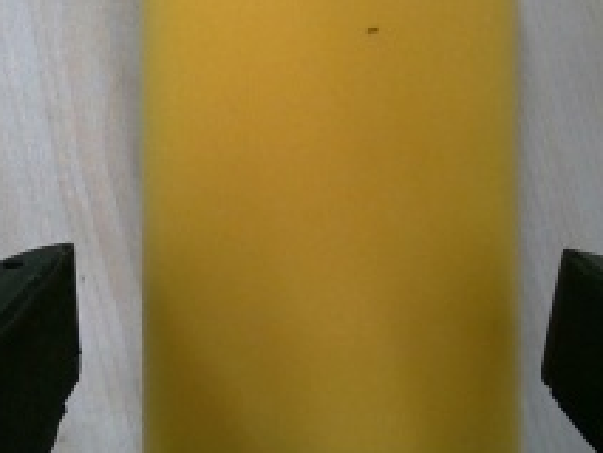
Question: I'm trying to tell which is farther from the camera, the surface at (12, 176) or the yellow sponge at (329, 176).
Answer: the surface at (12, 176)

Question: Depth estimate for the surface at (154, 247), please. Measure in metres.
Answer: 0.113 metres

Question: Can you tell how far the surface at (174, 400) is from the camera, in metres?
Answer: 0.113 metres

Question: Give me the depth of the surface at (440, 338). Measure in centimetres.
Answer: 11.7 centimetres

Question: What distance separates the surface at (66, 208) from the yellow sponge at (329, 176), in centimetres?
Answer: 6.8 centimetres

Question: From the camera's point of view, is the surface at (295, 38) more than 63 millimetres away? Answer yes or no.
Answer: yes

